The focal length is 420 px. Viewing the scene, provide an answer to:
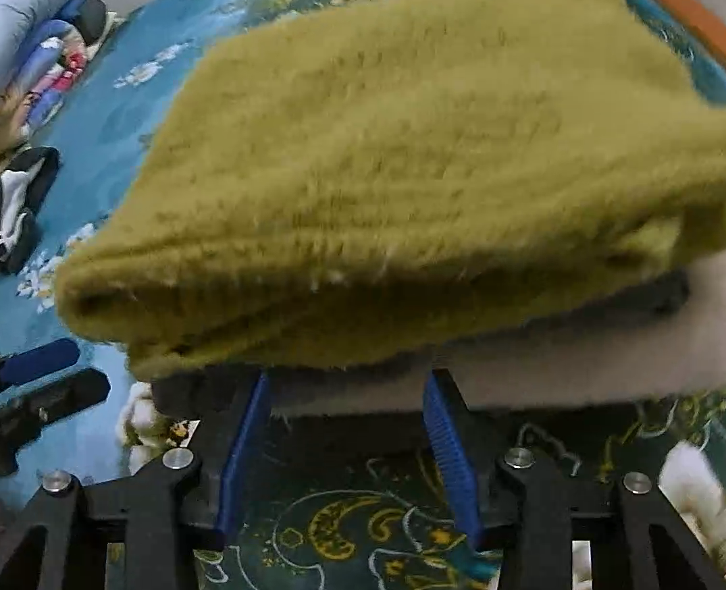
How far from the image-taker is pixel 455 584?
23.8 cm

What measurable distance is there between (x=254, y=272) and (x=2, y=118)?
1.226 meters

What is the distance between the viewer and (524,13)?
0.147 meters

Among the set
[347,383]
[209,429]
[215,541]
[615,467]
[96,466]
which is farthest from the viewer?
[96,466]

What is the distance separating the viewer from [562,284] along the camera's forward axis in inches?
4.26

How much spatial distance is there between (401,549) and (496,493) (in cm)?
24.1

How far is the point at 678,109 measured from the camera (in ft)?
0.331

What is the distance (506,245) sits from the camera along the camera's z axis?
3.86 inches

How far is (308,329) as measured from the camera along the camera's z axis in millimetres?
143

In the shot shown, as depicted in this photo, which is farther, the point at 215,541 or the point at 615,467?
the point at 615,467

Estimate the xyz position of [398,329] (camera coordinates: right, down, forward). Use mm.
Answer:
(12, 11, 137)

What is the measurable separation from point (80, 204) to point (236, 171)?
610 millimetres

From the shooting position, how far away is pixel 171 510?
0.060 metres

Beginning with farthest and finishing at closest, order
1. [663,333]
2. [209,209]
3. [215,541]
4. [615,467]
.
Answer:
[615,467] > [663,333] > [209,209] > [215,541]

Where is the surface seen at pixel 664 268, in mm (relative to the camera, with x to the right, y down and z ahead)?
(84, -6, 93)

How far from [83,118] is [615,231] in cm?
104.8

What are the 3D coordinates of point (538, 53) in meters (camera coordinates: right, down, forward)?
(0.070, -0.094, 0.133)

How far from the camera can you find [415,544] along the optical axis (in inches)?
10.26

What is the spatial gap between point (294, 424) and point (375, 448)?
6.5cm

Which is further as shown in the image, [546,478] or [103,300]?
[103,300]

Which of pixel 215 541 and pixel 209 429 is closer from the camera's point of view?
pixel 215 541

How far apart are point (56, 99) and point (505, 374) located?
1.343m

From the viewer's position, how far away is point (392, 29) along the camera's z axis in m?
0.162
